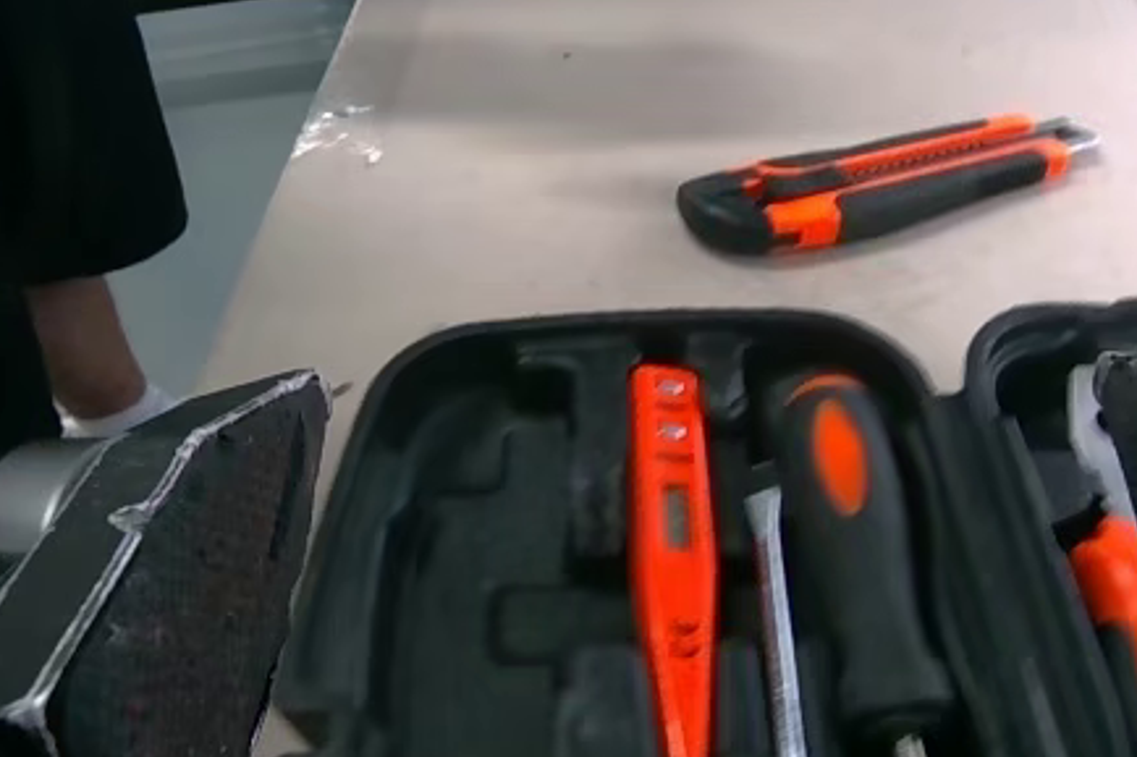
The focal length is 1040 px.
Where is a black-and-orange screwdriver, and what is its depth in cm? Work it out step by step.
Position in the image: (674, 553)
Opposite edges: (643, 638), (716, 634)
Apparent size = √((716 - 643)² + (638 - 634)²) = 73 px
Physical size ≈ 1.5 cm
Depth = focal length · physical size / apparent size = 1040 · 1.5 / 73 = 21.4 cm
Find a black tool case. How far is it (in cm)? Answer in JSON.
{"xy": [459, 684], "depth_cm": 21.3}
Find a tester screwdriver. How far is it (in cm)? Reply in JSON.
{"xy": [844, 491], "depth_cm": 22.8}
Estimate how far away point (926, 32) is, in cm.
41.6
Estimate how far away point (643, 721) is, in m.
0.199
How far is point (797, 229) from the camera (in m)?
0.312
